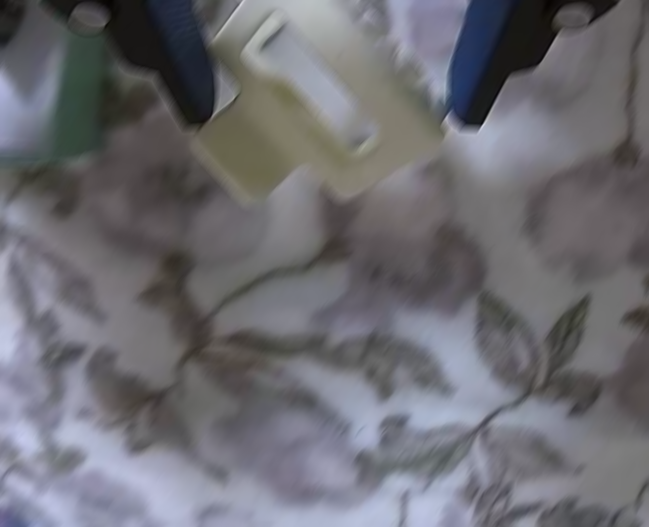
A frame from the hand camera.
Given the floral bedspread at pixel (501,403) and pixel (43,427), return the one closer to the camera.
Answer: Of the floral bedspread at pixel (501,403) and pixel (43,427), the camera is closer to the floral bedspread at pixel (501,403).
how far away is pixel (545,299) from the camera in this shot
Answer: Along the camera's viewing axis, pixel (545,299) is 16.3 centimetres out.
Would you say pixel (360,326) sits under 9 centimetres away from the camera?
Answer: nope
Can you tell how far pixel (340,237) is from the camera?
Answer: Seen from the camera, pixel (340,237) lies at a depth of 17.1 centimetres.
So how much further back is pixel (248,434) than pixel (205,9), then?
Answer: The depth gap between pixel (205,9) and the farther pixel (248,434) is 3.6 centimetres.
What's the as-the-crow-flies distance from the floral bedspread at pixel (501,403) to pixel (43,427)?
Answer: The distance from the floral bedspread at pixel (501,403) to pixel (43,427) is 22.3 centimetres.
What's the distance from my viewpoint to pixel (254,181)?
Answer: Looking through the camera, pixel (254,181) is about 11.8 centimetres away.
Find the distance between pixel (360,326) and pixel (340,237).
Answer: In the real scene, pixel (360,326) and pixel (340,237) are separated by 3.1 centimetres, point to point.
